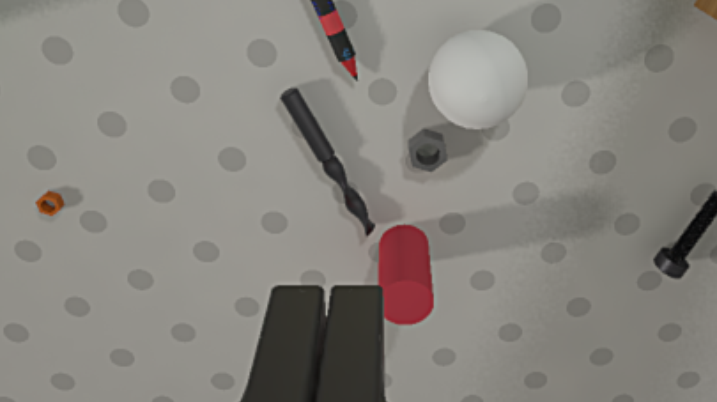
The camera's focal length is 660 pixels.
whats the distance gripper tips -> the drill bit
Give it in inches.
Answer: 7.7
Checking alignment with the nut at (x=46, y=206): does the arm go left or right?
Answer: left
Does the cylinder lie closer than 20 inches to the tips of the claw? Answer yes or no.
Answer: yes
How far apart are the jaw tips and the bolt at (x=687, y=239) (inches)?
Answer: 10.3
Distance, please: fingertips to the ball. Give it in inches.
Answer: 6.3
